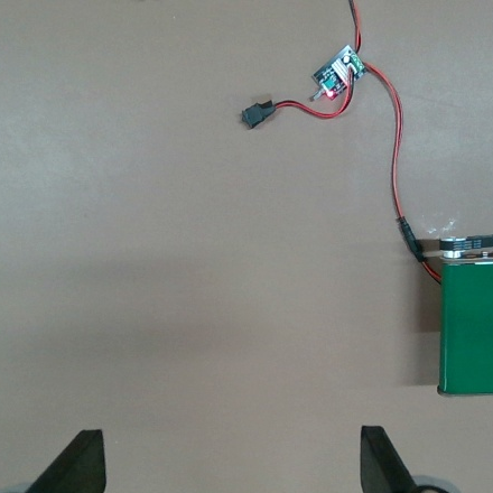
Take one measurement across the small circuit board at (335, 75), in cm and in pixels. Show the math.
Actual size ~ 5.6 cm
Edges: (317, 91), (358, 57)
Apparent size = sqrt((358 - 317)**2 + (91 - 57)**2) = 53 px
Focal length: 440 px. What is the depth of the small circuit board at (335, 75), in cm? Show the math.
Depth = focal length * actual size / apparent size = 440 * 5.6 / 53 = 46.5 cm
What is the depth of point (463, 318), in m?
0.47
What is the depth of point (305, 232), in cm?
52.9
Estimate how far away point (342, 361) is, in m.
0.56
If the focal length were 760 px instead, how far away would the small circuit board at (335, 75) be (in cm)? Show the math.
Depth = focal length * actual size / apparent size = 760 * 5.6 / 53 = 80.3 cm
